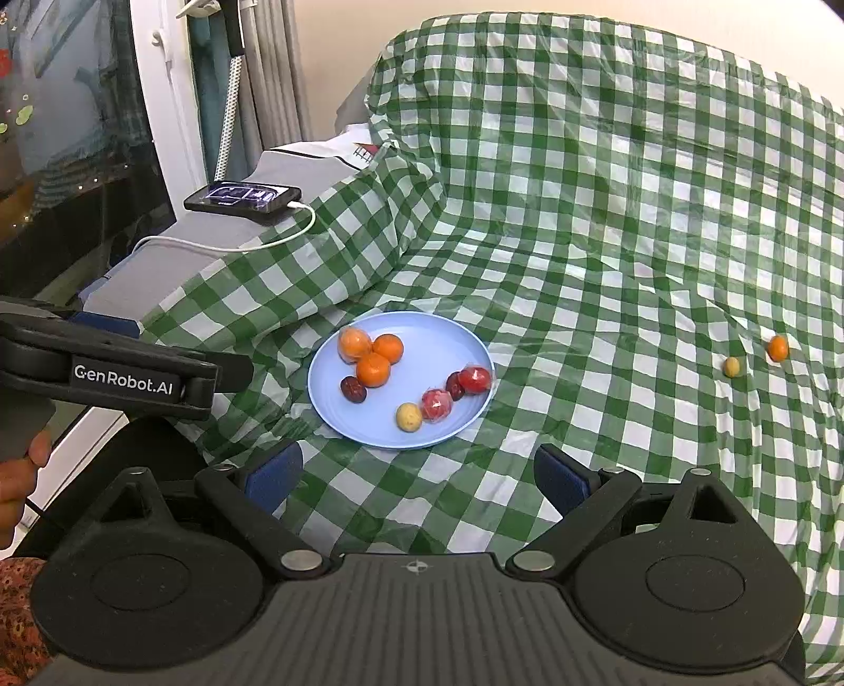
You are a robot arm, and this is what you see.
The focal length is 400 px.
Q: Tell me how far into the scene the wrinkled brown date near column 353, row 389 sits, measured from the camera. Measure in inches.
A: 16.1 in
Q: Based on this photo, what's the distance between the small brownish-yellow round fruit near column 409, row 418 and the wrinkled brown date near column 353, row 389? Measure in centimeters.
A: 7.0 cm
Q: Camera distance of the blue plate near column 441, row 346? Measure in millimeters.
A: 470 mm
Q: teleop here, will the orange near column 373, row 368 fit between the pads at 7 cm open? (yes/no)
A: yes
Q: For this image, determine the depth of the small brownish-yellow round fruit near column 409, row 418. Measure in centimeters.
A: 38.1 cm
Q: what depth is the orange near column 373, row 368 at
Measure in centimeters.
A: 42.0 cm
